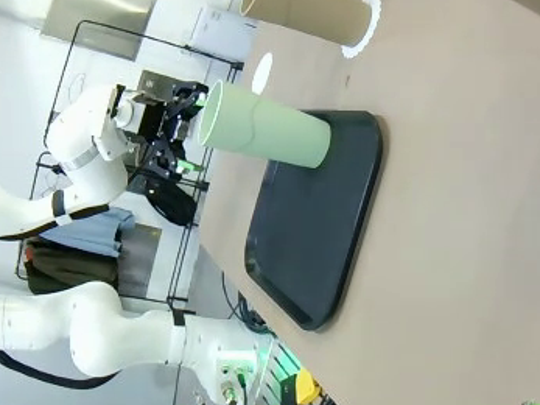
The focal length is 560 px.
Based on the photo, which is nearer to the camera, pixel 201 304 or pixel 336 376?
pixel 336 376

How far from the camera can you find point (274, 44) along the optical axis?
1096mm

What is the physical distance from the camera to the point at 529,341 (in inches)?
13.89

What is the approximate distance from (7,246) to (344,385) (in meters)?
4.33

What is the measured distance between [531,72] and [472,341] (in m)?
0.22

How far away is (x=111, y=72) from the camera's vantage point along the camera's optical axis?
4.26 metres

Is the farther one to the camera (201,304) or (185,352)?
(201,304)

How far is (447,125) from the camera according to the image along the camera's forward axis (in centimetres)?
50.7

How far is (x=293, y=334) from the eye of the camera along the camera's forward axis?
0.70 m

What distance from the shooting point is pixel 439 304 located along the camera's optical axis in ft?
1.49

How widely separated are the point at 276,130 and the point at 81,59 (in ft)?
12.88

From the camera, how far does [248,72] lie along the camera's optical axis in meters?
1.24

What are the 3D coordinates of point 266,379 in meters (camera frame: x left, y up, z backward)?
(0.011, -0.350, -1.085)

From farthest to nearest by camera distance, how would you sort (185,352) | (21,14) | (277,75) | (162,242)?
(162,242), (21,14), (185,352), (277,75)

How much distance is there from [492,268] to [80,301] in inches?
34.05

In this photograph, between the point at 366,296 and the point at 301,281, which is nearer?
the point at 366,296

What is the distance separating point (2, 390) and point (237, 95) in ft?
15.20

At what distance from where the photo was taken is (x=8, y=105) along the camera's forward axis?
4.05 metres

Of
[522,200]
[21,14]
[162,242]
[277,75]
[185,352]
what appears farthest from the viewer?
[162,242]

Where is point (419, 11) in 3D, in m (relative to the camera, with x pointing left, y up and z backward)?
(-0.165, 0.223, -0.608)

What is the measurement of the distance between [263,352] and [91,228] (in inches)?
136.50

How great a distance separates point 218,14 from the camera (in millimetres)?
4324

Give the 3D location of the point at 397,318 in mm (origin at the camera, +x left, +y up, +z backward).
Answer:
(-118, -108, -506)
